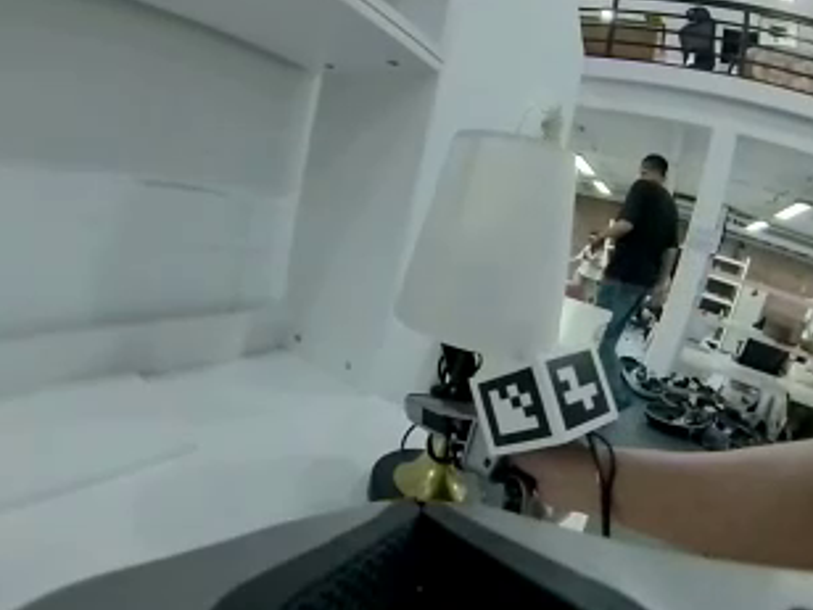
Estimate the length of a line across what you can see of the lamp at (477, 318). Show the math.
Physical span ~ 14.2 cm
Endpoints: (396, 308), (558, 328)
Apparent span = sqrt((558 - 396)**2 + (328 - 308)**2) = 163 px
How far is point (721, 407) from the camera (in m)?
2.692
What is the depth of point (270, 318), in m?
0.705
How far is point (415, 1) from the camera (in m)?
0.502
